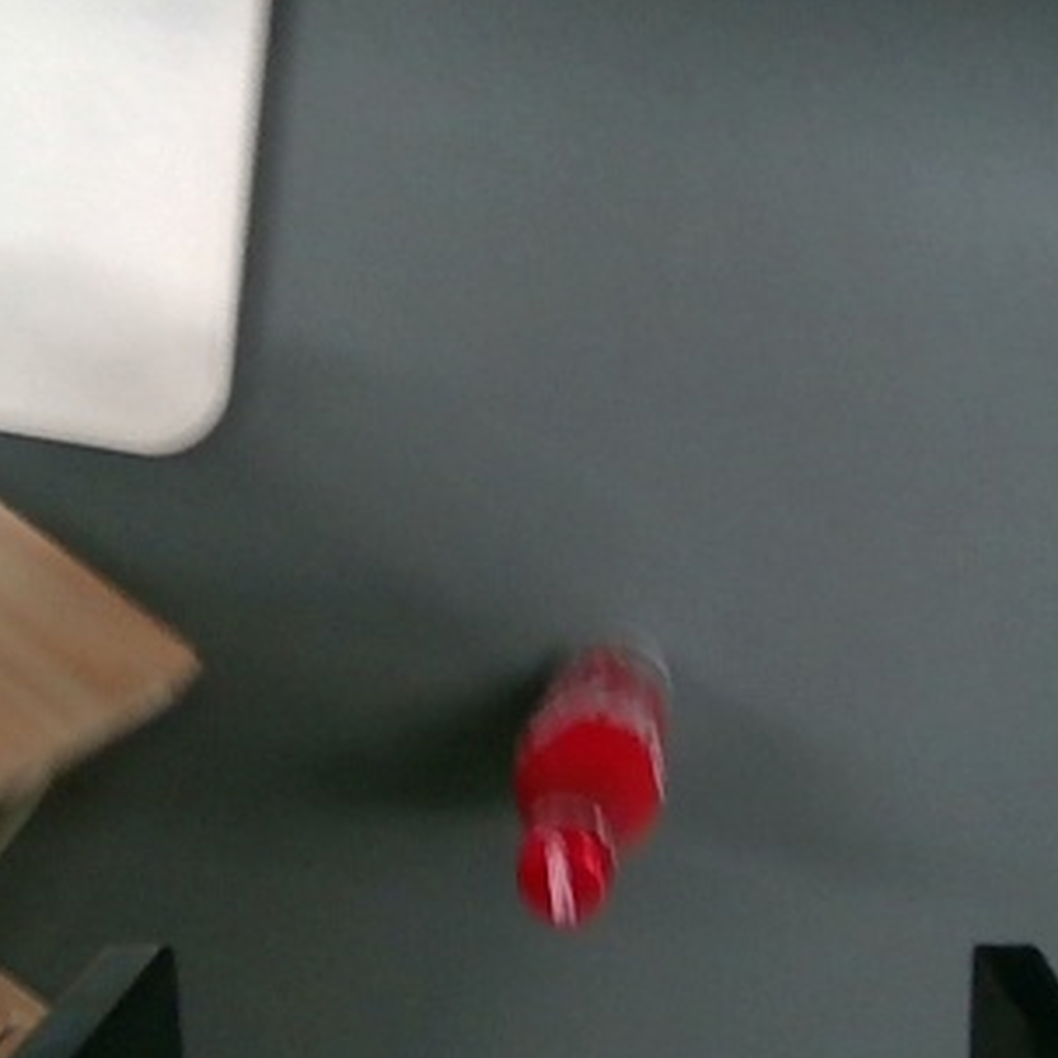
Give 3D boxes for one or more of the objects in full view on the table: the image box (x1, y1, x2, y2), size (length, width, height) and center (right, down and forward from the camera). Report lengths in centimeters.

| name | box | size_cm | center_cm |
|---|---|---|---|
| red bottle | [513, 646, 667, 929] | [4.6, 4.0, 19.2] | [2.5, 7.7, 48.2] |

